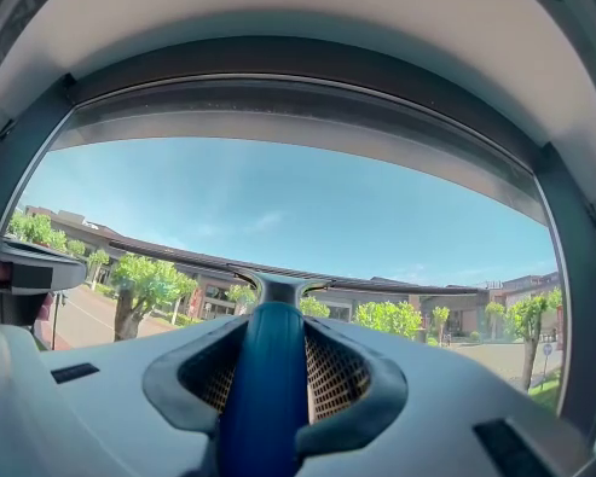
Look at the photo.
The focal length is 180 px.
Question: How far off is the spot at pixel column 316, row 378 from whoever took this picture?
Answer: Around 0.084 m.

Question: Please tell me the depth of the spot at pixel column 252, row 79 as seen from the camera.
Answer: Around 0.307 m.

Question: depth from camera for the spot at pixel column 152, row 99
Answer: Around 0.338 m.

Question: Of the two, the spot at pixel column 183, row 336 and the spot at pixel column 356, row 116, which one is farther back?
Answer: The spot at pixel column 356, row 116.

